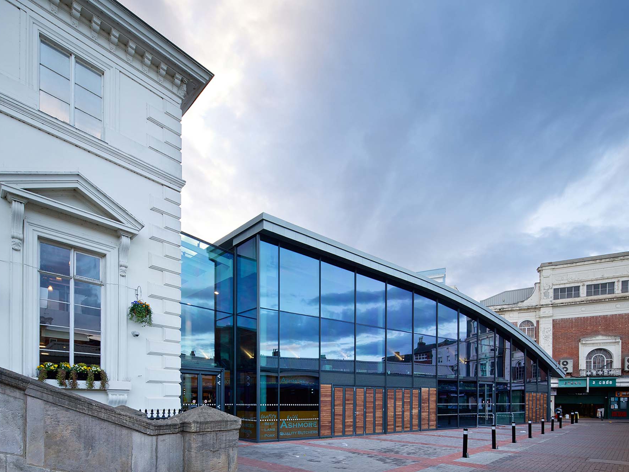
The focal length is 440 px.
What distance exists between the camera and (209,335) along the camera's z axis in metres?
14.9

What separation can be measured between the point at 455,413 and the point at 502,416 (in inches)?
202

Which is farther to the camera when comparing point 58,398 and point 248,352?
point 248,352

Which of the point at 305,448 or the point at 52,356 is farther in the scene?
the point at 305,448

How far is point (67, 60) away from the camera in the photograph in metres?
8.41

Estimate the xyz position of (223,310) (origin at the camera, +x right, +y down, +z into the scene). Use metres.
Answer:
(-3.31, 2.71, 15.80)

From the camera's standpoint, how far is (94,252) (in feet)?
26.7

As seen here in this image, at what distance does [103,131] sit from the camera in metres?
8.68

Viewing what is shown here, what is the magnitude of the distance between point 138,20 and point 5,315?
252 inches

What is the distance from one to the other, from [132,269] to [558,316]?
4471 cm

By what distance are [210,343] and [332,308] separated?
528cm

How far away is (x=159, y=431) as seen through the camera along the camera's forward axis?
5.89 m

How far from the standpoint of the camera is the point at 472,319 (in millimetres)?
25202

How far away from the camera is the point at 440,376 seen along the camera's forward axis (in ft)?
73.2

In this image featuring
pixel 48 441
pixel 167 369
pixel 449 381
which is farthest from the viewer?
pixel 449 381

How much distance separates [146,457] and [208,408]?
113 cm

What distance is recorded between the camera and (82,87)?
856cm

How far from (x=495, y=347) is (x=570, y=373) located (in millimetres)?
20229

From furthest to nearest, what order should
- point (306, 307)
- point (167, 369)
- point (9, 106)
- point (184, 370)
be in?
point (306, 307) > point (184, 370) > point (167, 369) > point (9, 106)

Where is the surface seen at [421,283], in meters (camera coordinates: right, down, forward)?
(5.18, 2.32, 21.23)

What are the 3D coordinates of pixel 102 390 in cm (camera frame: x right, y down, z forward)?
(-374, 272, 758)

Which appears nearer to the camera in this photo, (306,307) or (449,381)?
(306,307)

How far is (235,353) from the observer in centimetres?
1567
